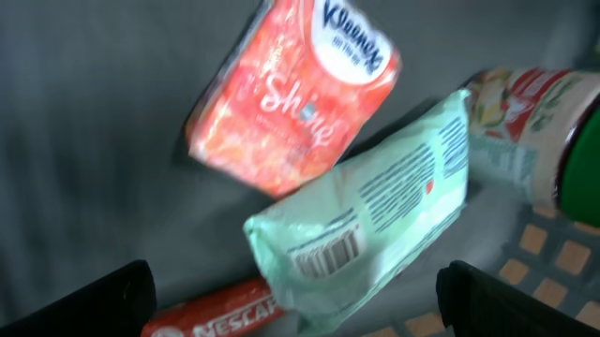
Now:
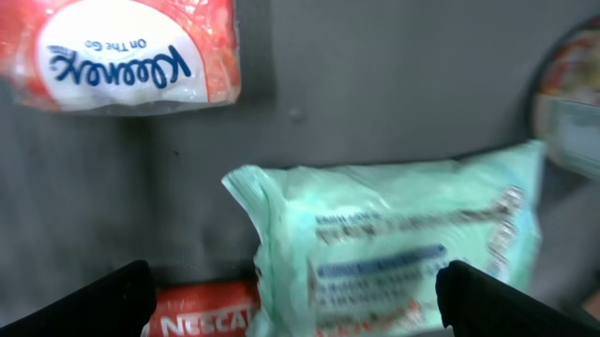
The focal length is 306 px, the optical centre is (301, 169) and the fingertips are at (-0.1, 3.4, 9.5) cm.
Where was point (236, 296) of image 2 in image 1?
[254, 292]
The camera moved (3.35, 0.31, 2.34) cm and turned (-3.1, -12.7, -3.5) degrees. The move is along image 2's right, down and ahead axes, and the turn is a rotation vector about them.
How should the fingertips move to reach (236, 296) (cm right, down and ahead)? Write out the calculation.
In image 1: (254, 292)
Lens distortion: small
Corrected for the turn = (254, 292) rotated by (3.1, 12.7, 3.5) degrees = (316, 271)
Shift in x = 316 - 236 = 80 px
Pixels from centre = 316 - 301 = 15 px
Depth = (focal length * move right - pixels from centre * move ahead) / shift = (306 * 3.35 - 15 * 2.34) / 80 = (1025.1 - 35.1) / 80 = 990 / 80 = 12.4 cm
Right of the camera = (x - centre x) * depth / focal length = (236 - 301) * 12.4 / 306 = -2.6 cm
Down from the camera = (y - centre y) * depth / focal length = (296 - 169) * 12.4 / 306 = 5.1 cm
Offset = (right, down, depth) - fingertips = (-2.6, 5.1, 12.4) - (-0.1, 3.4, 9.5) = (-2.5, 1.7, 2.9) cm
Between the fingers? no
